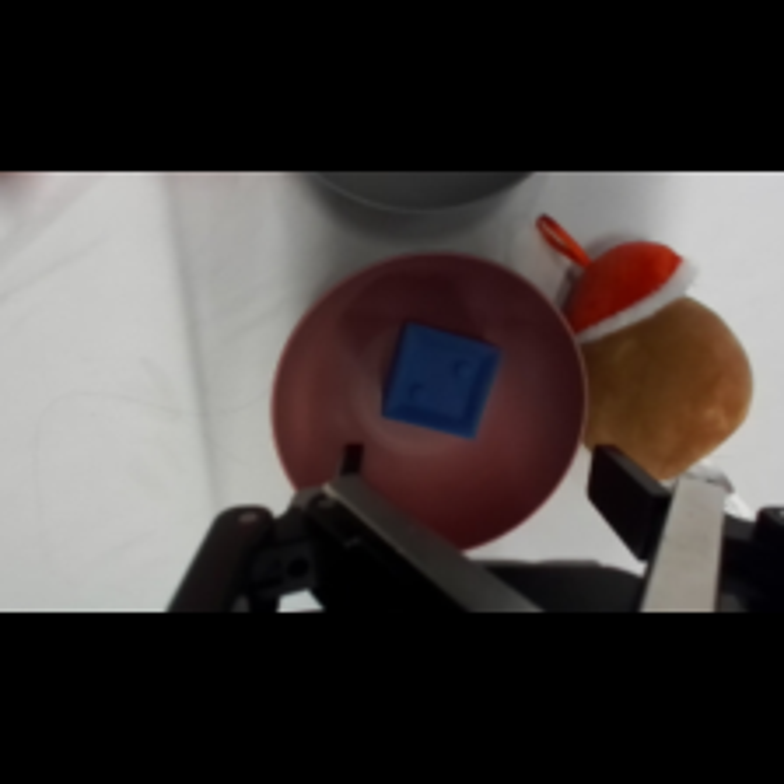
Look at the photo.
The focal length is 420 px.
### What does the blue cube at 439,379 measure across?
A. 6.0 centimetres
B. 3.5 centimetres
A

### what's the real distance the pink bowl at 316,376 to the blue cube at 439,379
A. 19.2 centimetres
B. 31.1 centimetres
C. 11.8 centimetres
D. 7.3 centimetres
D

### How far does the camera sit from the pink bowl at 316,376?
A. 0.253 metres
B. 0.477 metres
A

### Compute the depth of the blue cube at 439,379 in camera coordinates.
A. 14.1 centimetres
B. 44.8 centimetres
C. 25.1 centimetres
C

